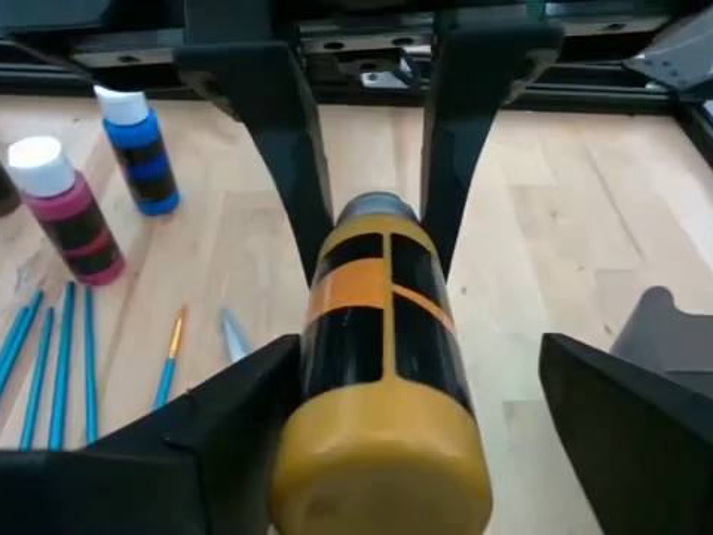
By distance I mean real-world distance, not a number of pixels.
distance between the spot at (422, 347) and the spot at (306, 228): 0.066 metres.
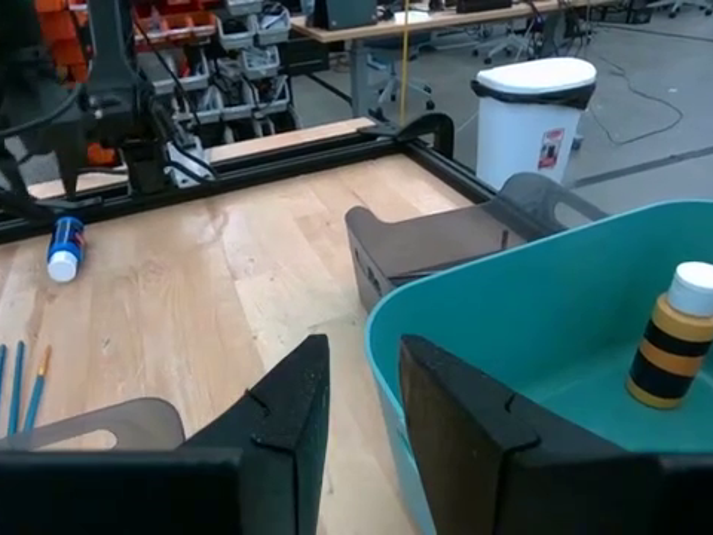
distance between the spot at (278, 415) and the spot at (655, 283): 0.354 metres.
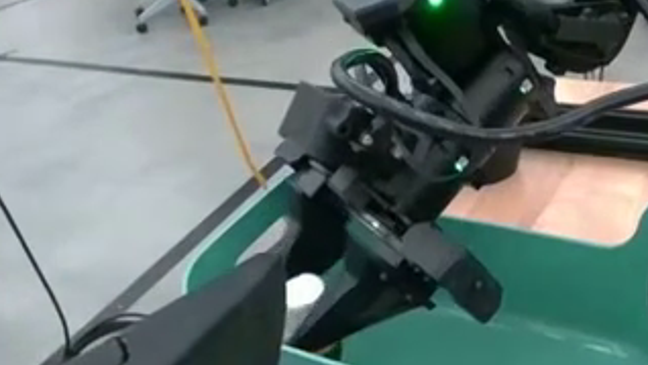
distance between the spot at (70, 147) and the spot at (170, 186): 0.670 metres.
